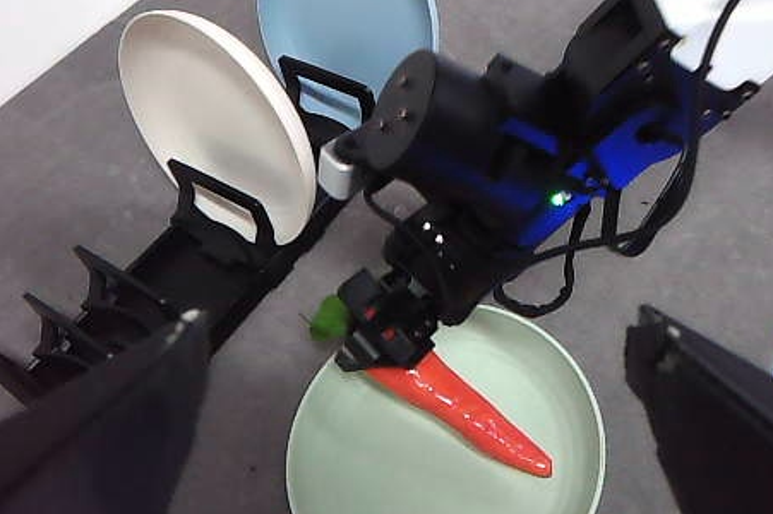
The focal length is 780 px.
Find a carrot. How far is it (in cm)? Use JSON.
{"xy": [461, 403], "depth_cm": 49.2}
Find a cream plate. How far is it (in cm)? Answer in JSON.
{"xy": [209, 119], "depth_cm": 62.0}
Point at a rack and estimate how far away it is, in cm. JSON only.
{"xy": [117, 312], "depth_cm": 59.8}
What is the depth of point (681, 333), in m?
0.12
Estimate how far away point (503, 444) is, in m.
0.48
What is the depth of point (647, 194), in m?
0.62
